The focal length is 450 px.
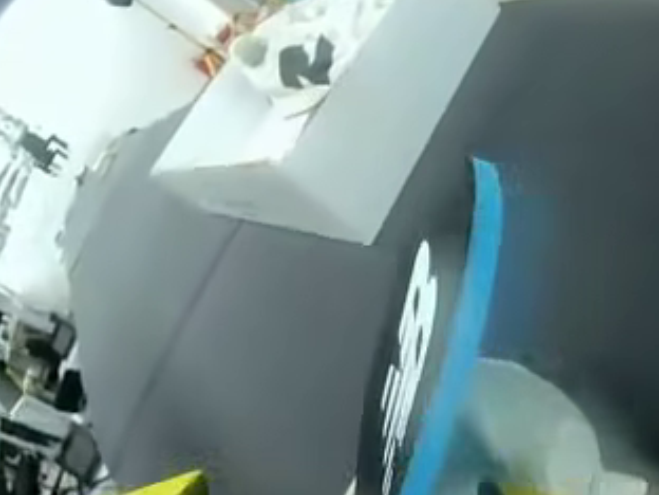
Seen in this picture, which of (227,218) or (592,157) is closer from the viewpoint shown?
(592,157)

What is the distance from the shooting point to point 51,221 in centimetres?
357.2

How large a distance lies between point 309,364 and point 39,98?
14.867 ft

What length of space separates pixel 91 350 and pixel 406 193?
744 mm

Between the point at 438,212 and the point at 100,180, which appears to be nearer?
the point at 438,212

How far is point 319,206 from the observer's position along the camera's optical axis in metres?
0.313

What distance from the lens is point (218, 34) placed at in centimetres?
444.4

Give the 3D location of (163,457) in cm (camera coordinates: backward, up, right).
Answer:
(-40.6, -21.2, -17.7)

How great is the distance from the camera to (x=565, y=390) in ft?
0.601

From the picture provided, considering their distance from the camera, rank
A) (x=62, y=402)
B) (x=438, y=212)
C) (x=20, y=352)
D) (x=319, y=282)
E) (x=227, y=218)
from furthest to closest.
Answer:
1. (x=20, y=352)
2. (x=62, y=402)
3. (x=227, y=218)
4. (x=319, y=282)
5. (x=438, y=212)

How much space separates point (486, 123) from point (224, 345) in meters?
0.307

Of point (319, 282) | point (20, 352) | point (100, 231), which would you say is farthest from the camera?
point (20, 352)

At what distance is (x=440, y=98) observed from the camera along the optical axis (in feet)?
1.171

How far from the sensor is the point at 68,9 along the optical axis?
347.2 cm

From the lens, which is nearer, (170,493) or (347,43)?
(170,493)

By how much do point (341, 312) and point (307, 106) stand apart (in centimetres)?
32.0

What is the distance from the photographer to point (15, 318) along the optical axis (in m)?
3.052

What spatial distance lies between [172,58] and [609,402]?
495.2cm

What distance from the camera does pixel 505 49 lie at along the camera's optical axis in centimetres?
34.8

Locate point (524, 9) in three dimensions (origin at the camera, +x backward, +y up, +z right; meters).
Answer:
(-0.362, 0.240, 0.183)

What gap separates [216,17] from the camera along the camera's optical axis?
4.370 metres

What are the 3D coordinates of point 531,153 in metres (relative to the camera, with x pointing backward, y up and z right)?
(-0.273, 0.067, 0.132)

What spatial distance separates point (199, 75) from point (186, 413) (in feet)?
15.694
